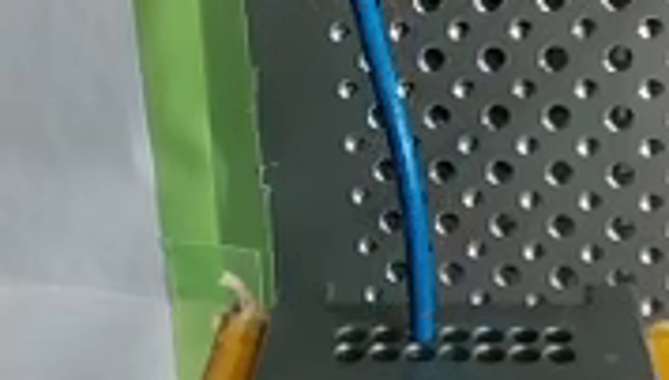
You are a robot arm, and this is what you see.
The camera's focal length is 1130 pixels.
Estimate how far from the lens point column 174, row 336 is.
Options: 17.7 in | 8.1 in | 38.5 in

17.7 in

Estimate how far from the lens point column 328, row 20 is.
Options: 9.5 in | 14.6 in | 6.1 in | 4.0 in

14.6 in

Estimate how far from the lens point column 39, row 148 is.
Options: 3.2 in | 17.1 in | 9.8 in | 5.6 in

17.1 in

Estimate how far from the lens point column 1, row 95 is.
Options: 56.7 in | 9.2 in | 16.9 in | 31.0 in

16.9 in

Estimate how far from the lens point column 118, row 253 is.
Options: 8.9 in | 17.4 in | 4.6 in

17.4 in

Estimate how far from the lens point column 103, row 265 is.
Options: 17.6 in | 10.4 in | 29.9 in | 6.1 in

17.6 in

